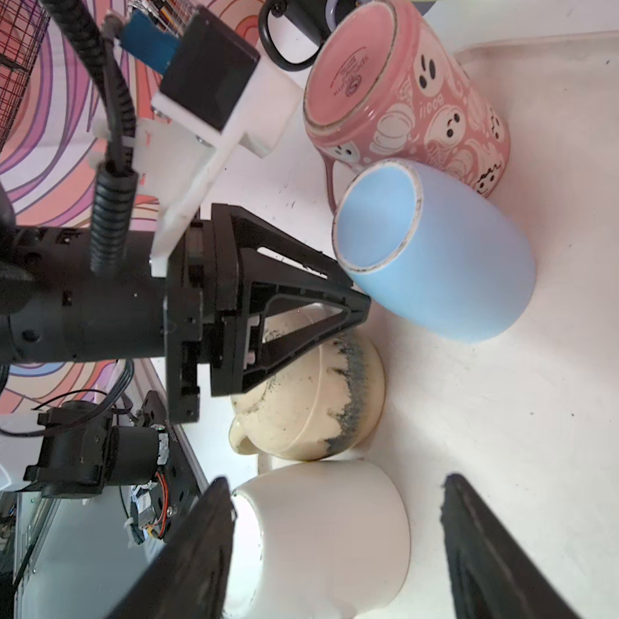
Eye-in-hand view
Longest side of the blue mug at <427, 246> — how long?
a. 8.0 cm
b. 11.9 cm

b

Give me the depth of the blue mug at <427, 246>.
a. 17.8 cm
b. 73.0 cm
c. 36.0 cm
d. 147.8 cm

a

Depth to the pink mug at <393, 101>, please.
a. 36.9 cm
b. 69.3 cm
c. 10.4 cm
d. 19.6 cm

d

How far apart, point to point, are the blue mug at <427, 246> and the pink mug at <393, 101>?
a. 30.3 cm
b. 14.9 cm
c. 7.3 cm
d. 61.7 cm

c

